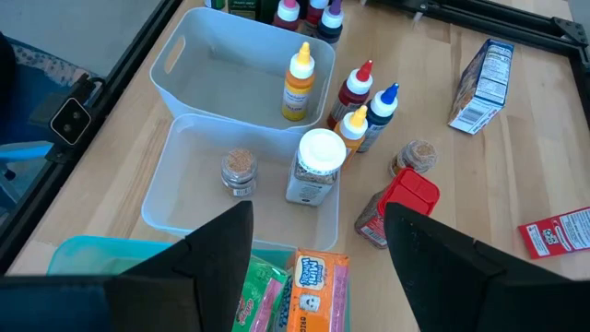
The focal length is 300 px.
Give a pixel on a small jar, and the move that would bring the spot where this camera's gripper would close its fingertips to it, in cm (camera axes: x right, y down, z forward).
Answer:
[239,172], offset (-6.7, -0.9, 20.0)

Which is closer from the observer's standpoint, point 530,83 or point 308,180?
point 308,180

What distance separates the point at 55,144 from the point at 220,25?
24.5 centimetres

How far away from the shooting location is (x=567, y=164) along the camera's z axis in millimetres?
455

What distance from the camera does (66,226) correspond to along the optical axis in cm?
31.8

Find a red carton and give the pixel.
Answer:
(417, 190)

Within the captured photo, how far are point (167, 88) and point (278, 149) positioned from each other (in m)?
0.15

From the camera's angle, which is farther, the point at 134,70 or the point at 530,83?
the point at 530,83

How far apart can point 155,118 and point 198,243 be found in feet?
1.20

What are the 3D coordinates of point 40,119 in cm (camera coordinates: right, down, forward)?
(-26.0, -4.6, 30.4)

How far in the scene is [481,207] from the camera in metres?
0.40

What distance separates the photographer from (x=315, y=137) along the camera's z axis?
0.28 metres

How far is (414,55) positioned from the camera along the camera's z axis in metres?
0.52

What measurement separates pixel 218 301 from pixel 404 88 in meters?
0.47

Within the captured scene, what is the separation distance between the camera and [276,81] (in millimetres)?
444

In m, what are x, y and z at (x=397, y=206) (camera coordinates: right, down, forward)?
(0.035, 0.014, 0.100)

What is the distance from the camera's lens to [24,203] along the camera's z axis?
1.038 feet

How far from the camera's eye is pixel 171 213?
339 millimetres

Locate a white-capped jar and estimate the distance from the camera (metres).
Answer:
(316, 166), 0.271 metres

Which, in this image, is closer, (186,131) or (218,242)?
(218,242)
